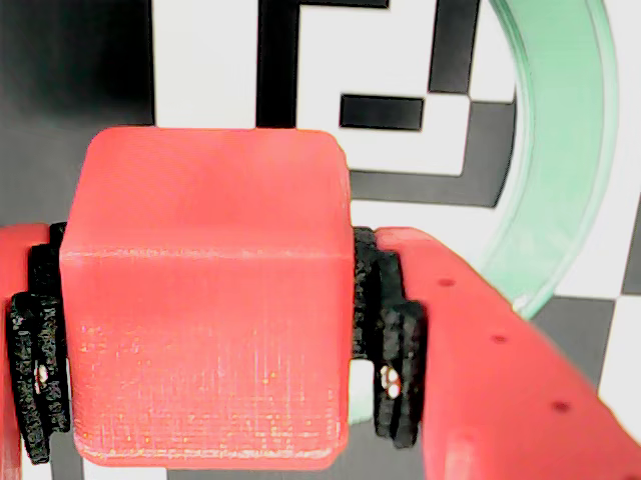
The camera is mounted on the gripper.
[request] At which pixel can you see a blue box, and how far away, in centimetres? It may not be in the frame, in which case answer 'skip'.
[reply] skip
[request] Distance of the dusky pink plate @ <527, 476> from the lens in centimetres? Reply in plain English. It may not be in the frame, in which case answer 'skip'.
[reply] skip
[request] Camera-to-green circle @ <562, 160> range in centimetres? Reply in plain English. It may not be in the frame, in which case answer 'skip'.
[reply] About 5.1 cm from the camera.
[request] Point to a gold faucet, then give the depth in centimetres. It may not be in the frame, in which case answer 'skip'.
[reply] skip
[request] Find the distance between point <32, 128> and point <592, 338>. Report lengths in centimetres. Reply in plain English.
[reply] That's roughly 5.2 cm.
